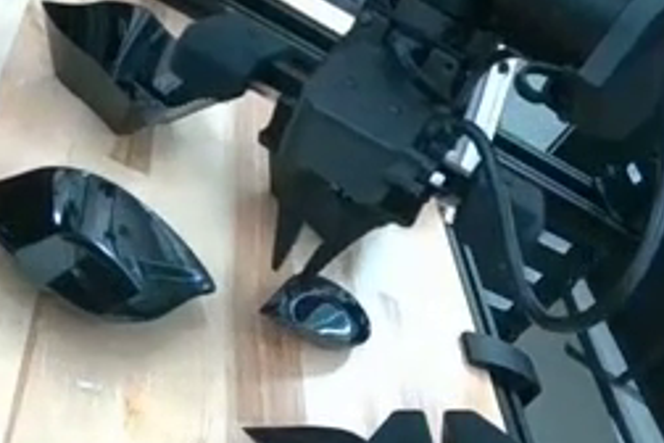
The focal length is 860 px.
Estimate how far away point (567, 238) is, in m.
0.809
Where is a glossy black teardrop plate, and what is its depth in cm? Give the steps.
Location: (101, 254)
Endpoints: (22, 175), (162, 315)
Apparent size = √((162 - 22)² + (315 - 175)²) = 198 px
True size ≈ 8.5 cm
Depth = focal length × true size / apparent size = 860 × 8.5 / 198 = 36.9 cm
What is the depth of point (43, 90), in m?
0.465
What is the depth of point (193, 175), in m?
0.496
